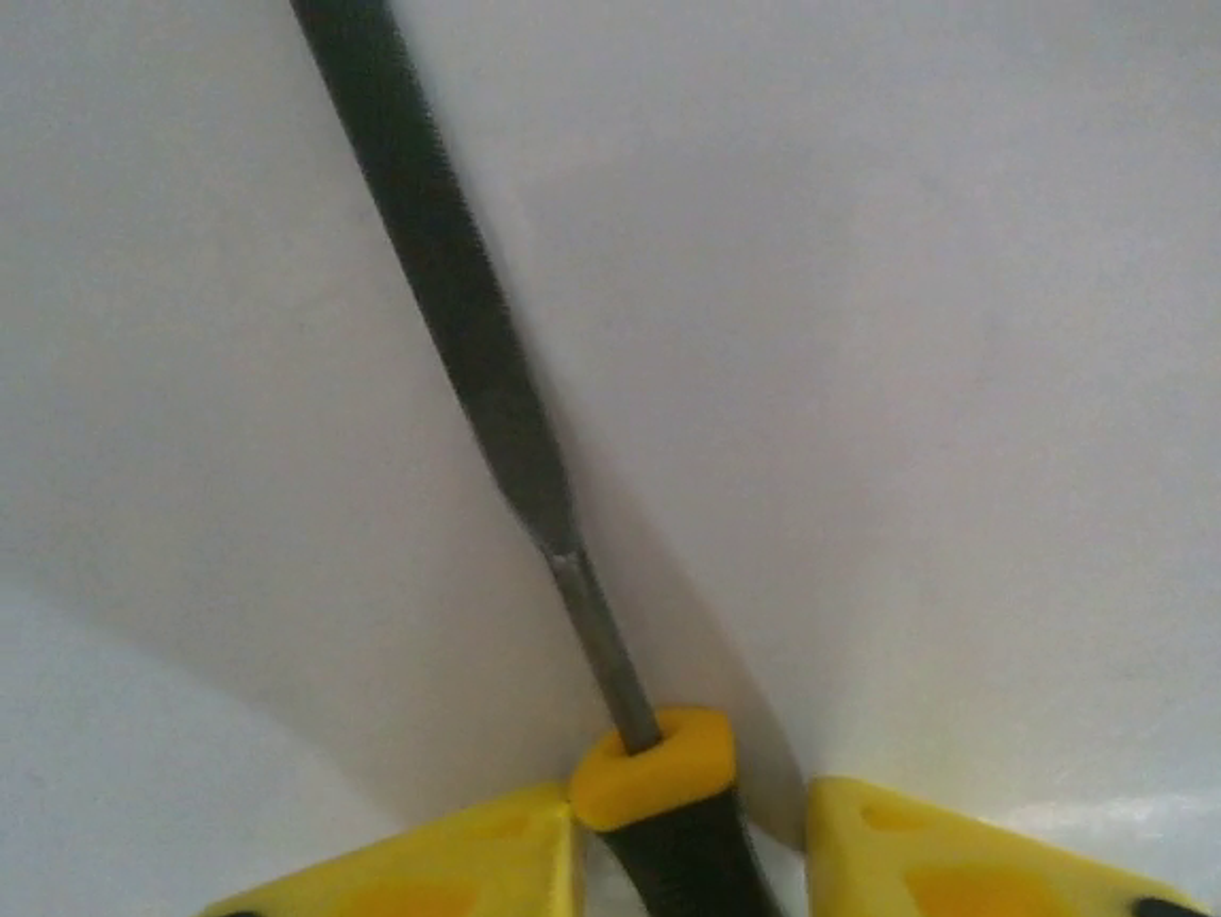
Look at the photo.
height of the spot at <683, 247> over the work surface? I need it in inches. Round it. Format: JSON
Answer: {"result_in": 0}
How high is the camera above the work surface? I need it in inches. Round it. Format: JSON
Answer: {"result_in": 3}
